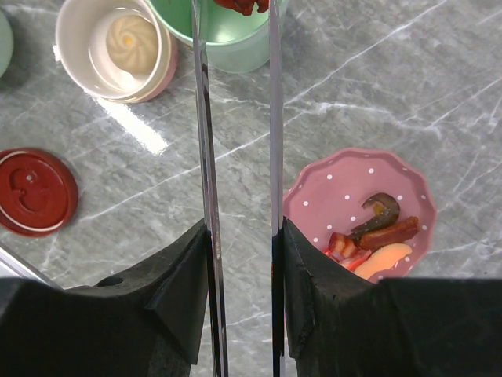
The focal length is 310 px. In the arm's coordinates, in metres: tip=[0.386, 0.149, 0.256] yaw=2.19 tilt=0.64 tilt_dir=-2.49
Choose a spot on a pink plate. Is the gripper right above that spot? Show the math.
Pink plate: at (330, 190)
Going straight down, the gripper lands at: (259, 156)
Error right in the picture ≈ 0.089 m
Error up in the picture ≈ -0.041 m
Picture right, in the arm's axes = (cos(yaw), sin(yaw)) = (cos(2.19), sin(2.19)) = (-0.580, 0.814)
Picture up, in the arm's axes = (-sin(yaw), cos(yaw)) = (-0.814, -0.580)
Move = error right × picture right + error up × picture up = 0.089 × (-0.580, 0.814) + (-0.041) × (-0.814, -0.580) = (-0.018, 0.096) m
Target = tip + move = (0.386, 0.149) + (-0.018, 0.096) = (0.368, 0.245) m
Length of the move = √((-0.018)² + 0.096²) = 0.098 m
Lined up (within 0.02 m)? 0.098 ≥ 0.02, so no
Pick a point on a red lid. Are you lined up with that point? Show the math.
Red lid: at (39, 190)
Going straight down, the gripper lands at: (259, 156)
Error right in the picture ≈ -0.287 m
Error up in the picture ≈ -0.043 m
Picture right, in the arm's axes = (cos(yaw), sin(yaw)) = (cos(2.19), sin(2.19)) = (-0.580, 0.814)
Picture up, in the arm's axes = (-sin(yaw), cos(yaw)) = (-0.814, -0.580)
Move = error right × picture right + error up × picture up = -0.287 × (-0.580, 0.814) + (-0.043) × (-0.814, -0.580) = (0.201, -0.209) m
Target = tip + move = (0.386, 0.149) + (0.201, -0.209) = (0.587, -0.060) m
Length of the move = √(0.201² + (-0.209)²) = 0.290 m
Lined up (within 0.02 m)? 0.290 ≥ 0.02, so no
